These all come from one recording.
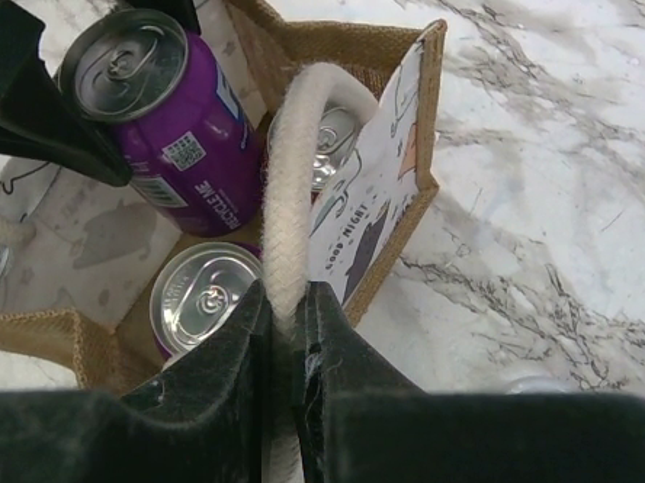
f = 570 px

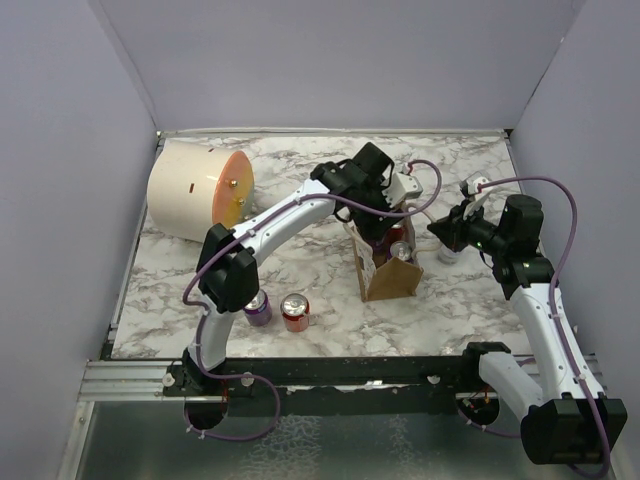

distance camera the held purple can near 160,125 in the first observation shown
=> Looks like 21.5 centimeters.
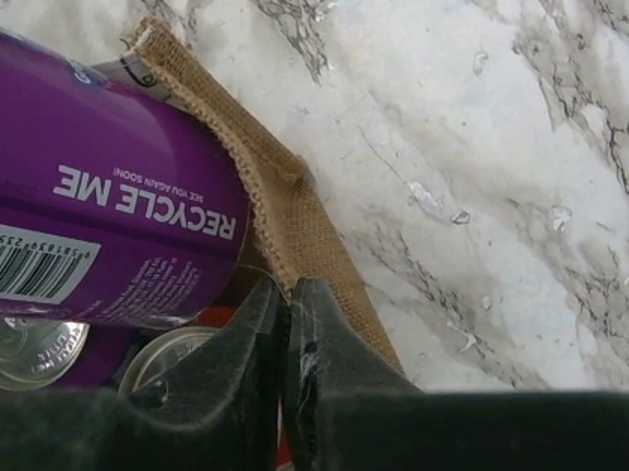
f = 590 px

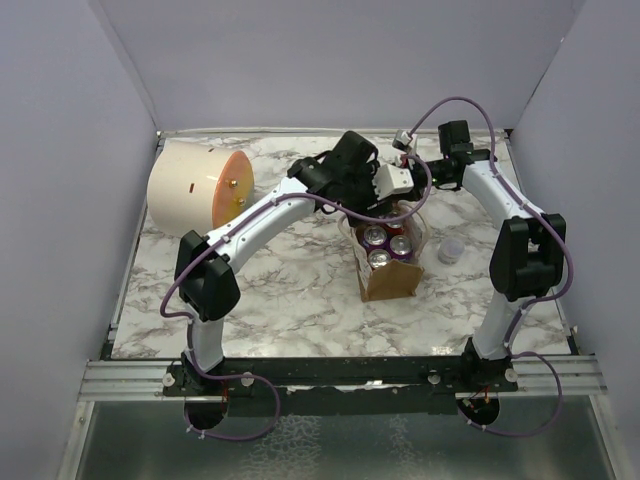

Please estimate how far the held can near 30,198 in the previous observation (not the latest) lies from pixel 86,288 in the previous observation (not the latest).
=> 2.7 centimeters
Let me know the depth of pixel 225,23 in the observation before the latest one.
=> Looks like 32.4 centimeters.
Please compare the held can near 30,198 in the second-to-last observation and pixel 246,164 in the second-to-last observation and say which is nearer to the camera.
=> The held can near 30,198 in the second-to-last observation, by the look of it.
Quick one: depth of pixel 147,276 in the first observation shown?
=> Close to 36.3 centimeters.
